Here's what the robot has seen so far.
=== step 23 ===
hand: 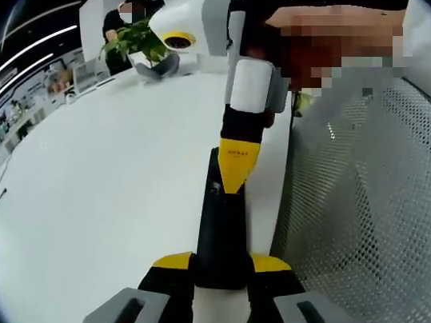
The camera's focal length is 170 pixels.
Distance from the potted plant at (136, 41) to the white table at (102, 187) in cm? Around 57.5 cm, point to point.
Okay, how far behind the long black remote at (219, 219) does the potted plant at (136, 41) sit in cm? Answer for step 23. My estimate is 33.4 cm.
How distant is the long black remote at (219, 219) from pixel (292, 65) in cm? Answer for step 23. Straight line: 12.6 cm.
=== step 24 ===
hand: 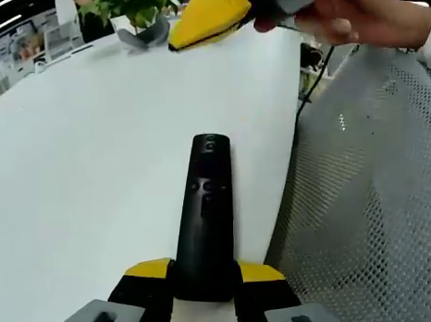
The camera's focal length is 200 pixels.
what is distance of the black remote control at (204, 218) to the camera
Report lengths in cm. Its depth is about 11.9 cm.
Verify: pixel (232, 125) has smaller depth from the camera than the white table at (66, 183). no
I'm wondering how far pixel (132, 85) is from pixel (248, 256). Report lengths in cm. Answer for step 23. It comes to 64.5 cm.
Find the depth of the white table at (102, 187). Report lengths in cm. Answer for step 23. Around 18.0 cm.
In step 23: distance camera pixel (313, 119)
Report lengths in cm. The camera is 19.5 cm from pixel (313, 119).
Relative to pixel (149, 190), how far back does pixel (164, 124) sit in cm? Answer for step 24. Around 6.8 cm deeper.
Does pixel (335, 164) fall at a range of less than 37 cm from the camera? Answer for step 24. yes
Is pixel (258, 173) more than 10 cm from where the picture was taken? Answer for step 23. yes
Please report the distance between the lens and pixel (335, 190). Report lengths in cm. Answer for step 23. That's 12.2 cm.
